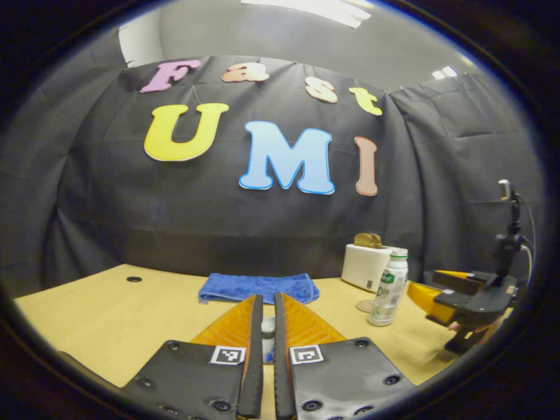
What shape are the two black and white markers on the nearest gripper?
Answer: They are roughly square.
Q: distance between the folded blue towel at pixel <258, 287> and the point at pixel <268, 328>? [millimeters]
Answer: Approx. 514 millimeters.
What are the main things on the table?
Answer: Blue towel, white toaster, bottle-shaped can
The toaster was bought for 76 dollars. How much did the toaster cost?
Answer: 76 dollars
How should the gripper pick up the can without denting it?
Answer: Grip its sides gently, keep upright
